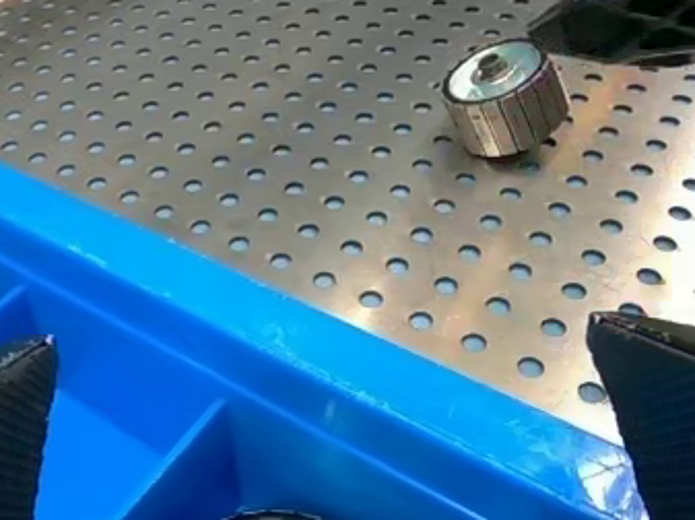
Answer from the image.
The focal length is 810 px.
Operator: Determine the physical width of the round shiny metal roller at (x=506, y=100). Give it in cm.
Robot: around 3.7 cm
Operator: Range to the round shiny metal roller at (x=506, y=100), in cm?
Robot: around 25.5 cm
